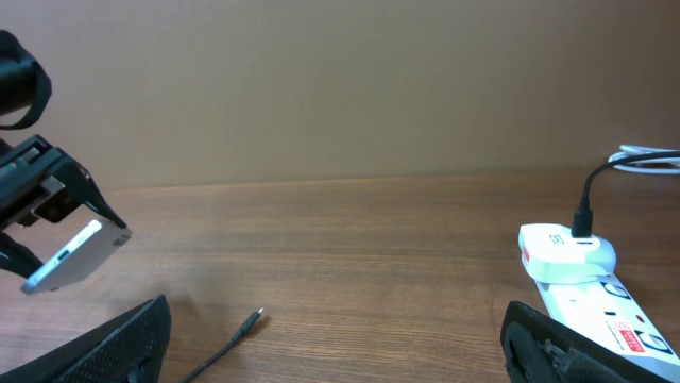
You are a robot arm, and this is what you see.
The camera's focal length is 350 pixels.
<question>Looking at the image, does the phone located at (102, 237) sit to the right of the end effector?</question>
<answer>no</answer>
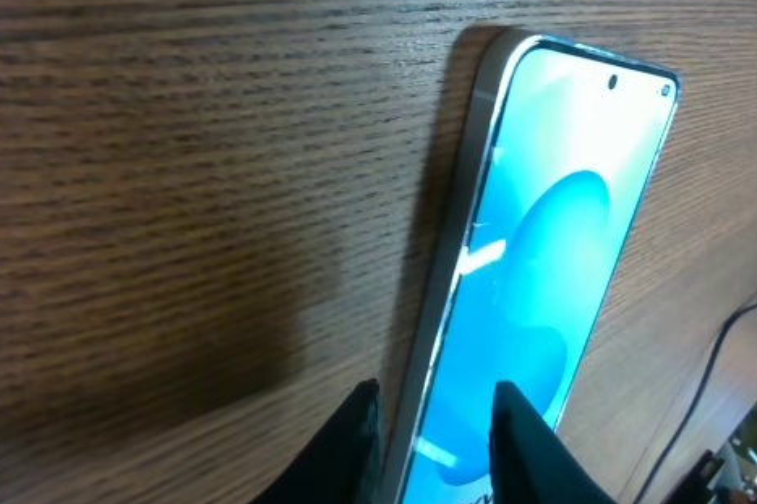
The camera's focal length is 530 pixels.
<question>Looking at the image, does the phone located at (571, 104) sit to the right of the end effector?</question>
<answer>yes</answer>
